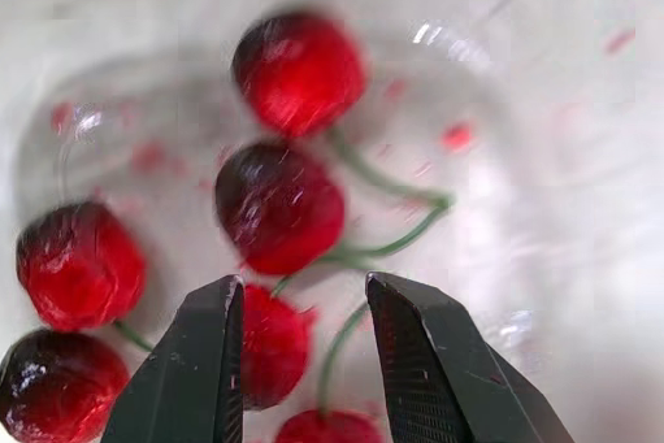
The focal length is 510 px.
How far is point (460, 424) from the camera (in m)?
0.062
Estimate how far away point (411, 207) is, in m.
0.126
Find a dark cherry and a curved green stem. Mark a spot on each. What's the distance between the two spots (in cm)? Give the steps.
Dark cherry: at (280, 205), depth: about 11.3 cm
Curved green stem: at (126, 331), depth: about 13.7 cm
Offset across the image: about 5.1 cm
Depth offset = 13.7 - 11.3 = 2.4 cm
Total distance = sqrt(offset across the image^2 + depth offset^2) = sqrt(5.1^2 + 2.4^2) = 5.6 cm
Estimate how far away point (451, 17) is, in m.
0.119
